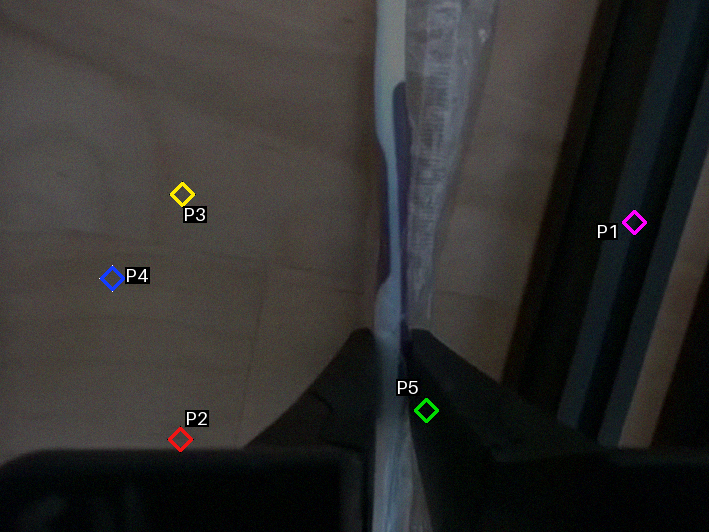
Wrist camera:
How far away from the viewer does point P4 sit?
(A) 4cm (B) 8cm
B
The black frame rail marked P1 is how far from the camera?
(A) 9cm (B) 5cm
A
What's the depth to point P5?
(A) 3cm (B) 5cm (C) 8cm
C
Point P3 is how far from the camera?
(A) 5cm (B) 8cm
B
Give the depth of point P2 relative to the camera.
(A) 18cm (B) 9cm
B
